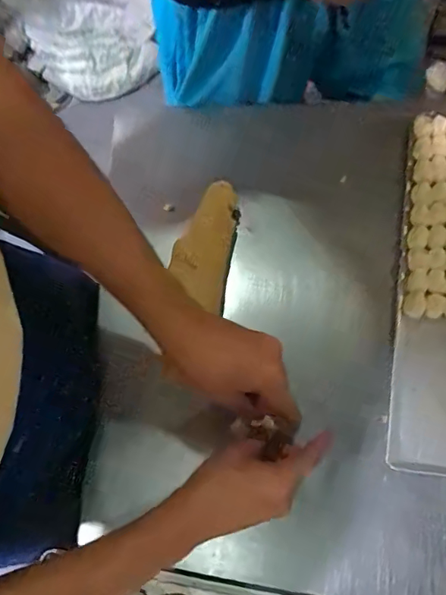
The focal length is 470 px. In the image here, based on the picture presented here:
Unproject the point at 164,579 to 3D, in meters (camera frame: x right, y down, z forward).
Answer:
(-0.064, 0.311, 0.468)

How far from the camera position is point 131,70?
195.3cm

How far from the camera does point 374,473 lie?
1.660 feet

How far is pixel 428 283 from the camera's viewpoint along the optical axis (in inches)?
23.05

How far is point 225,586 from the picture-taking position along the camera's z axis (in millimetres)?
461

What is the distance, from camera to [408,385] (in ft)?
1.805

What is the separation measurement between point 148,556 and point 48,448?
0.732 feet

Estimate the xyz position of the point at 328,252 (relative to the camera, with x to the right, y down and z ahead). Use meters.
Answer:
(0.177, -0.063, 0.809)

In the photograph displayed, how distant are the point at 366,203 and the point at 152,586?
61.0 centimetres

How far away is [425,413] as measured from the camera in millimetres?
536

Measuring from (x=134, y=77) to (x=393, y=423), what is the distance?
1.779 m

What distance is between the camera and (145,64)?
6.338 ft

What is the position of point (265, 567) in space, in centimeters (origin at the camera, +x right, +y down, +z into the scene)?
(4.8, 30.2, 47.4)

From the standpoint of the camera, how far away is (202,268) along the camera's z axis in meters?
0.591

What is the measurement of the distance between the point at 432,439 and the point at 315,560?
194 mm

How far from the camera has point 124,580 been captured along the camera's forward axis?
361mm

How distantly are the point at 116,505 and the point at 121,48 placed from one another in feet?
5.976

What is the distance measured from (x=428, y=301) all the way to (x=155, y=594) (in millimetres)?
468
